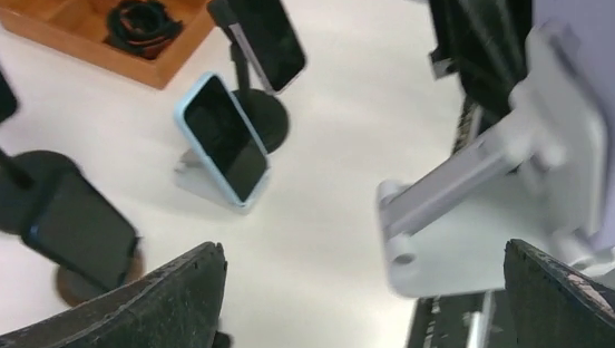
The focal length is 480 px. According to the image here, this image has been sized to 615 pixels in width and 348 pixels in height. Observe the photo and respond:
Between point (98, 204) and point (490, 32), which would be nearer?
point (490, 32)

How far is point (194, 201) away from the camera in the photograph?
625 millimetres

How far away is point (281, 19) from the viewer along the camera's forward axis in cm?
54.0

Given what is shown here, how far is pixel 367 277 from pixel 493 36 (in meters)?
0.41

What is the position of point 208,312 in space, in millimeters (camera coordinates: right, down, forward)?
(-27, 39, 138)

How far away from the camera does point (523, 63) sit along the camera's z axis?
8.15 inches

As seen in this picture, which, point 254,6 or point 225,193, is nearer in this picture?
point 254,6

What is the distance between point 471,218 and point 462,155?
34 millimetres

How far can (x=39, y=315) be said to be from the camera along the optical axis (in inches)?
21.58

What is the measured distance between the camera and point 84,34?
0.76 metres

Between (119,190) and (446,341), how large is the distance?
0.44 m

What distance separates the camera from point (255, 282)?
0.57m

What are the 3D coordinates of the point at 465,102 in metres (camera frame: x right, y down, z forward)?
(0.245, -0.112, 0.726)

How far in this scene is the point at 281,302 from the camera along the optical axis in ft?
1.83

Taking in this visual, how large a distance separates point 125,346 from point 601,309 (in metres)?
0.09

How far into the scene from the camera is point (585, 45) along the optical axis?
0.14 metres

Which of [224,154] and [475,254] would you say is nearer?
[475,254]
